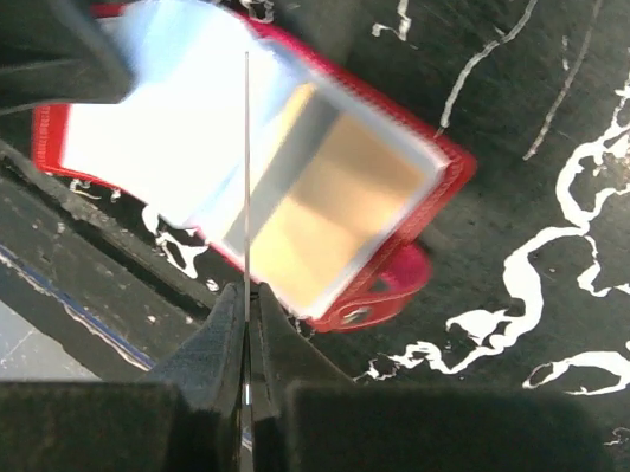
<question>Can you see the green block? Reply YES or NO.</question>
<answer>NO</answer>
<question>what's the real distance the card seen at (299, 178) to the point at (400, 318)</question>
<answer>Around 7.7 cm</answer>
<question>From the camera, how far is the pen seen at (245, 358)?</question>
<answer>No pen in view, so I can't say.</answer>
